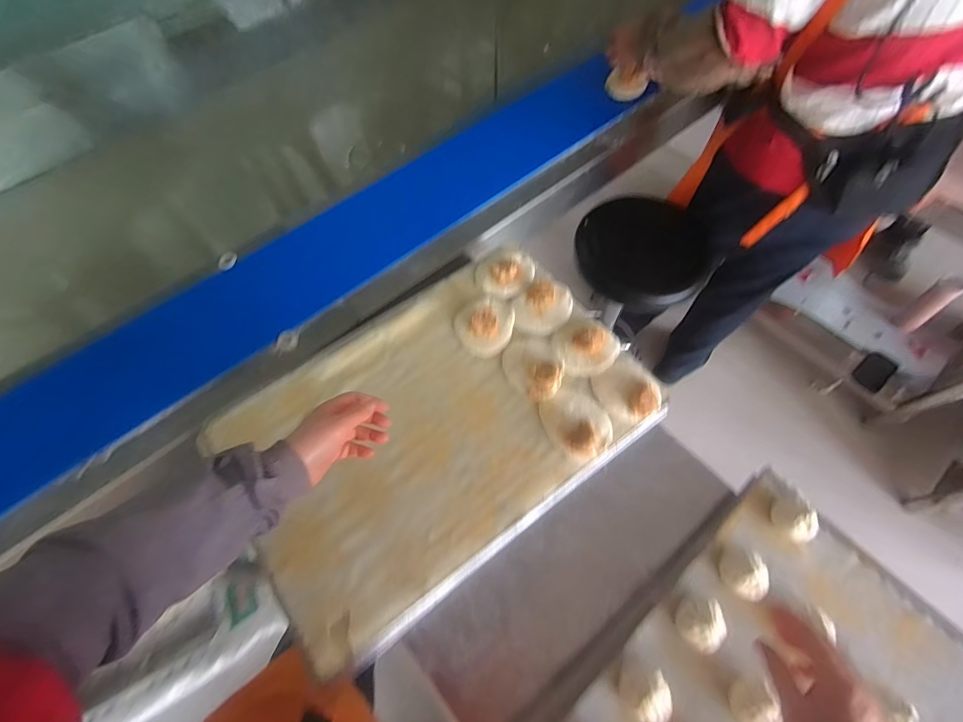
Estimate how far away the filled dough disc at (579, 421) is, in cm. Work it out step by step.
Edges: (541, 401), (597, 456)
Real size ~ 11.3 cm
Size in pixels = sqrt((597 - 541)**2 + (456 - 401)**2) = 78 px
Focal length ~ 440 px
Depth = focal length * real size / size in pixels = 440 * 11.3 / 78 = 63.7 cm
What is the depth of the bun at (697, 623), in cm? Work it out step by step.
Edges: (700, 596), (700, 653)
Real size ~ 6.9 cm
Size in pixels = 653 - 596 = 57 px
Depth = focal length * real size / size in pixels = 440 * 6.9 / 57 = 53.3 cm
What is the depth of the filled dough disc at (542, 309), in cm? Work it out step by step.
Edges: (512, 304), (573, 304)
Real size ~ 10.3 cm
Size in pixels = 573 - 512 = 61 px
Depth = focal length * real size / size in pixels = 440 * 10.3 / 61 = 74.3 cm
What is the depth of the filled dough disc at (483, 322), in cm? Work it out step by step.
Edges: (483, 295), (483, 358)
Real size ~ 10.3 cm
Size in pixels = 358 - 295 = 63 px
Depth = focal length * real size / size in pixels = 440 * 10.3 / 63 = 71.9 cm
